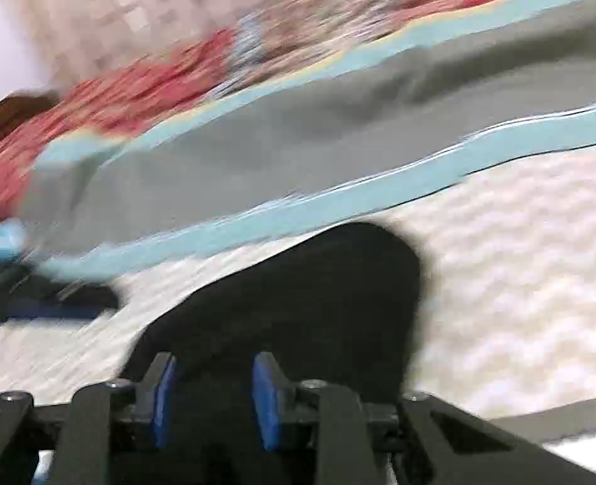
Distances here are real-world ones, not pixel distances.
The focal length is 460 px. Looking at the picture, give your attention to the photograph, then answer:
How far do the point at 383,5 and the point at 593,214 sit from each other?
95.9 cm

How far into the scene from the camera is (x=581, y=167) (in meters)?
0.456

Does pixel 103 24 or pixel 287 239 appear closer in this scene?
pixel 287 239

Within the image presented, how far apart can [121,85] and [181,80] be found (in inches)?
10.39

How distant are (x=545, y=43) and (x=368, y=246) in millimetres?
572

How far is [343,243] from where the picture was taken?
404mm

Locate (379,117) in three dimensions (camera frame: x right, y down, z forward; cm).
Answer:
(14.9, -21.9, 81.4)

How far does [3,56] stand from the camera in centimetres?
150.0

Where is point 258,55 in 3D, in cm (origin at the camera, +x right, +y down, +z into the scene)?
(-9.5, -52.0, 124.3)

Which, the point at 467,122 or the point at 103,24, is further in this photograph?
the point at 103,24

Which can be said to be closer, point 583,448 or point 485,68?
point 583,448

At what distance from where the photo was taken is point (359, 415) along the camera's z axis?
8.5 cm

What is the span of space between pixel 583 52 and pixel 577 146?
291 millimetres

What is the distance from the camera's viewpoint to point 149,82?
139.0cm

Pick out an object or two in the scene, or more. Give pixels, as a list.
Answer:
- pants [320,302]

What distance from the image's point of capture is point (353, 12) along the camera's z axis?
3.850 feet

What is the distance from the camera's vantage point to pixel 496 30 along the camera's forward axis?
2.350 ft

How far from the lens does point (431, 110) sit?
768 mm
